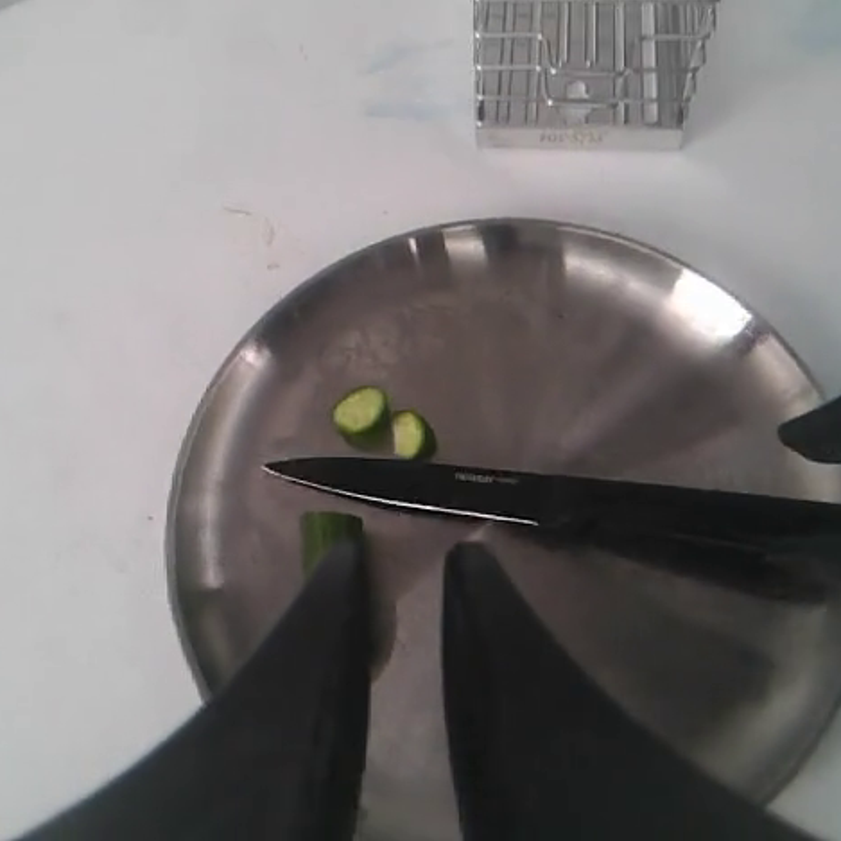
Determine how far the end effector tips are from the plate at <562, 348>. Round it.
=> 0.27 metres
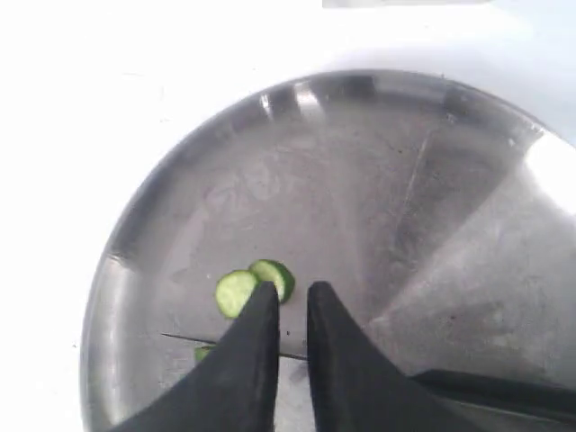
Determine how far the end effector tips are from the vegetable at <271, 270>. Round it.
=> 0.09 metres
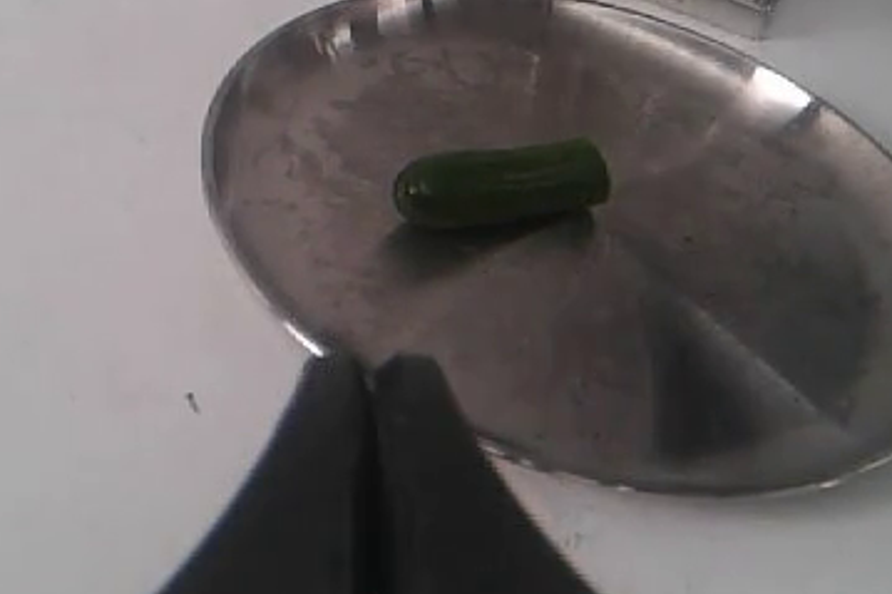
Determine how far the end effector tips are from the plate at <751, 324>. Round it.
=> 0.30 metres
